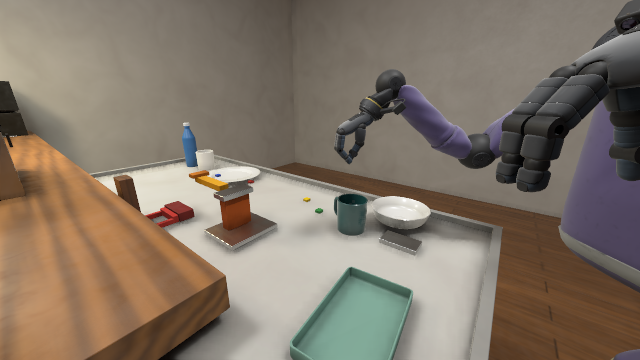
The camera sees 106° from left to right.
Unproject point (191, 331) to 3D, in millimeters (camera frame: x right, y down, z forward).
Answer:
(-199, 234, 376)

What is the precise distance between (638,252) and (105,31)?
368.4 centimetres

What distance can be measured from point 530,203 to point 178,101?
443.1cm

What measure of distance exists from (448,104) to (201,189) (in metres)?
3.13

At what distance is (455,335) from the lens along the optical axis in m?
0.41

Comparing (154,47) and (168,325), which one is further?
(154,47)

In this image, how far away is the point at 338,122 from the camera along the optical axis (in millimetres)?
4162

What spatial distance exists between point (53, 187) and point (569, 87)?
1.22 m

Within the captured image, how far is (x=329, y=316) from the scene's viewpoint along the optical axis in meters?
0.45

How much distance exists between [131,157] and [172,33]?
1533 millimetres

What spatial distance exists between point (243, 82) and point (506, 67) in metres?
3.40

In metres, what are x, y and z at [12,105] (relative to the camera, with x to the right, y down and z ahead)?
(-2.277, -0.552, 1.803)

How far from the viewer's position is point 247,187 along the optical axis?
72.5cm

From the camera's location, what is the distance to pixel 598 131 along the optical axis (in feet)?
1.34

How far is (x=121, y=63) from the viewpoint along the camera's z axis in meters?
2.56

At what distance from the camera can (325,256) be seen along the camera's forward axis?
622mm

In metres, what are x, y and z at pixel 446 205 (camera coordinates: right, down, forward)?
(1.563, 0.315, 3.008)

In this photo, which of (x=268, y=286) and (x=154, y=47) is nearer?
(x=268, y=286)

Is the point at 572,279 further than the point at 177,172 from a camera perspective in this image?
Yes

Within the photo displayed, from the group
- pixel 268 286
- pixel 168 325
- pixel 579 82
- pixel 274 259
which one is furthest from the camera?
pixel 274 259

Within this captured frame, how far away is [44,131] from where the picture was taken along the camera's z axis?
87.90 inches

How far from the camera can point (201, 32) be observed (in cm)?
312.3

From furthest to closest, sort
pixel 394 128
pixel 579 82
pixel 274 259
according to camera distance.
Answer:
pixel 394 128
pixel 274 259
pixel 579 82
